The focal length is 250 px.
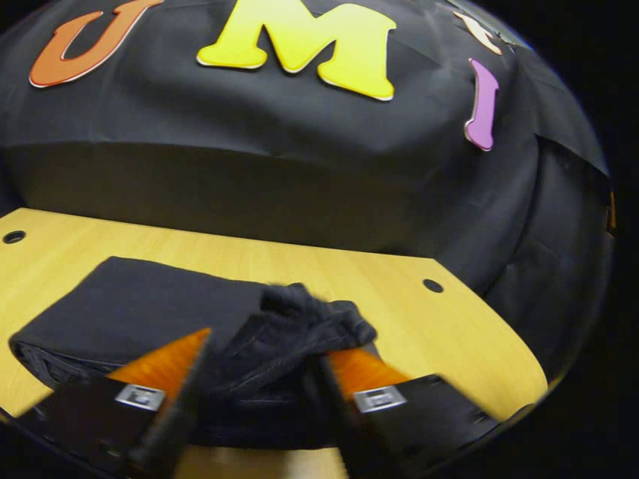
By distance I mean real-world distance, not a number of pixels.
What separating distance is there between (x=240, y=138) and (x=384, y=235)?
0.388m

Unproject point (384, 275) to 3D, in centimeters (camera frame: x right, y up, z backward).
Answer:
(13.4, -8.3, -47.4)

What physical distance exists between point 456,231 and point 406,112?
438mm

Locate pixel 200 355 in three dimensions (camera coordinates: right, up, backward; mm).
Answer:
(-58, -69, -100)

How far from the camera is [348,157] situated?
40.6 cm

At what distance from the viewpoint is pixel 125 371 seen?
0.064 meters

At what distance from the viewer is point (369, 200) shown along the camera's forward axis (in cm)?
47.7

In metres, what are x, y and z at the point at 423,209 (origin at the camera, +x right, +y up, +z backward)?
(0.259, 0.080, -0.552)

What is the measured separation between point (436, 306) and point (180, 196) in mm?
528

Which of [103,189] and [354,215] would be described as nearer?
[103,189]

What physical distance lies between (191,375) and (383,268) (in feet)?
1.538

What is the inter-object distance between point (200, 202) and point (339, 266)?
0.285m

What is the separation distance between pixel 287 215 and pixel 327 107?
0.232 meters

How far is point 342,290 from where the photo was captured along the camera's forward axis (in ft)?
1.246

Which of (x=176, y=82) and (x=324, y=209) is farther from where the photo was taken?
(x=324, y=209)

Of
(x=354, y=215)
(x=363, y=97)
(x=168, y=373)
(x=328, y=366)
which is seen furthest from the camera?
(x=354, y=215)

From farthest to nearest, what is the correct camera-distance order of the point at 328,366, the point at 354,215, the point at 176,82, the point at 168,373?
the point at 354,215 → the point at 176,82 → the point at 328,366 → the point at 168,373

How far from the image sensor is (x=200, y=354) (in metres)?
0.101

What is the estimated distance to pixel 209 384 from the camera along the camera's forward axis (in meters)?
0.091

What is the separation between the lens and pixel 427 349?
0.297m

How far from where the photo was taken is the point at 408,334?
0.318 m

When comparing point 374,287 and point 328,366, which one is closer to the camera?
point 328,366

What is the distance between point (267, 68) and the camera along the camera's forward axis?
283 mm
